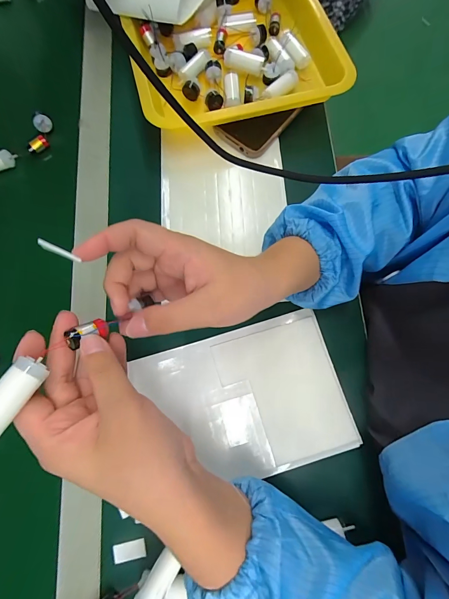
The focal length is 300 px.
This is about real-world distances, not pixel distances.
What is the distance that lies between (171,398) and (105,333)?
0.401 feet

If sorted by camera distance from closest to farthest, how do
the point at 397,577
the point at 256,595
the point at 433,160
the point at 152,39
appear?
the point at 256,595, the point at 397,577, the point at 433,160, the point at 152,39

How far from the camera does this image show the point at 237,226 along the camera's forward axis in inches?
14.83

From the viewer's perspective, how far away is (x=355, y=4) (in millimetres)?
1424

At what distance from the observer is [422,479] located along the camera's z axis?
21.5cm

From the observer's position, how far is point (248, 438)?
12.40 inches

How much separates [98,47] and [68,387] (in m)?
0.494

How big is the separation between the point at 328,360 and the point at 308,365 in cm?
2.2

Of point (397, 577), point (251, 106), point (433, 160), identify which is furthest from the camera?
point (251, 106)

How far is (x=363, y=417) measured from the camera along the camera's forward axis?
324 millimetres

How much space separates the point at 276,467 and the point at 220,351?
12.8 centimetres

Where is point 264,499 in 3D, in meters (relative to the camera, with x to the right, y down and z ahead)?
(0.029, 0.144, 0.219)

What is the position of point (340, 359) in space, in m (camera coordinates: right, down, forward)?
(0.133, 0.069, 0.348)

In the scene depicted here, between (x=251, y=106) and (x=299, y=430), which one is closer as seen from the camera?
(x=299, y=430)

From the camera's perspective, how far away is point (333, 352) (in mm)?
351

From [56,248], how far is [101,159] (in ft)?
0.854

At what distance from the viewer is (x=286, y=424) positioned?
1.056ft

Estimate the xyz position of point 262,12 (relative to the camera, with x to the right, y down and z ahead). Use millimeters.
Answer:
(55, -414, 439)

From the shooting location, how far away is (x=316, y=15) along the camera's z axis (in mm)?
415

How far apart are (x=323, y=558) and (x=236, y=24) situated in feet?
1.963

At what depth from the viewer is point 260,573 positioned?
0.618 ft

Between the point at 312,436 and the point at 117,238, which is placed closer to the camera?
the point at 117,238
